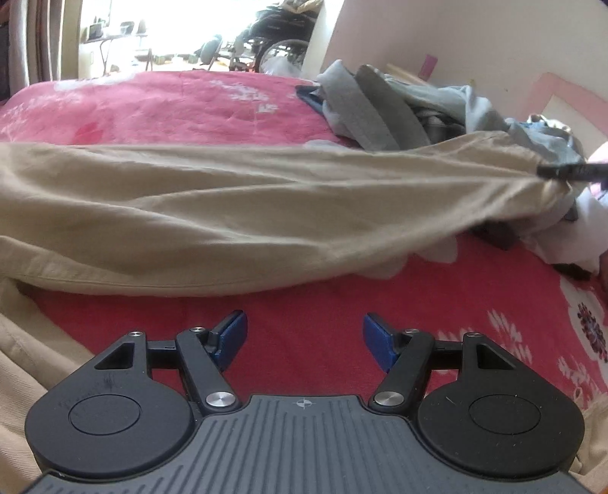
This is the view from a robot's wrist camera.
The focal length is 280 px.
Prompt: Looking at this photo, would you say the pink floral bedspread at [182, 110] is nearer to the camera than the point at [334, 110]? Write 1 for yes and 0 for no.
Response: 1

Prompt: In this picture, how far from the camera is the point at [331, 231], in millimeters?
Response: 186 millimeters

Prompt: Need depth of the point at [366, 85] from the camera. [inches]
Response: 16.1 inches

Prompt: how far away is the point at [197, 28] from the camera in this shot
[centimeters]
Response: 169.5 centimeters

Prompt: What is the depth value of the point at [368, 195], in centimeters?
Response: 19.8 centimeters

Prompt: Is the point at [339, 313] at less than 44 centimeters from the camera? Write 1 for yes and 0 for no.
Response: 1

